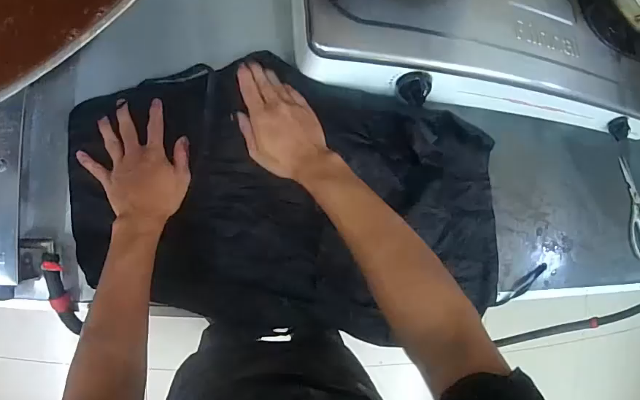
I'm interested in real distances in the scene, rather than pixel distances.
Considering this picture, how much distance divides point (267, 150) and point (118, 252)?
193mm

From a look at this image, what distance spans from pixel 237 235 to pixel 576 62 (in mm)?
550

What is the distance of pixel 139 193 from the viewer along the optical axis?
0.456 metres

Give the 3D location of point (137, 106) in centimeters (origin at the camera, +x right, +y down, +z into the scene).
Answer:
(-21.9, -11.7, 51.0)

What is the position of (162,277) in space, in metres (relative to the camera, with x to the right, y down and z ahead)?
(-0.188, 0.094, 0.514)

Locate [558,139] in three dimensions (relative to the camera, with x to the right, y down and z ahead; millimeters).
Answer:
(414, -105, 688)

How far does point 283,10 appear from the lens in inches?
22.46

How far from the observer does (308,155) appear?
47.5cm

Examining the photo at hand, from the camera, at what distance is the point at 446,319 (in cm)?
36.1

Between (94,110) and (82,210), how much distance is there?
131 mm

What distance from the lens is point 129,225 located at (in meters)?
0.436

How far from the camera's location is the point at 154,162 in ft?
1.569

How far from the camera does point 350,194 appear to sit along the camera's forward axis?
0.455 meters

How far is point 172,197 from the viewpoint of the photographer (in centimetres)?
47.1

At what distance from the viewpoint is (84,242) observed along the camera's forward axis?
1.557 feet
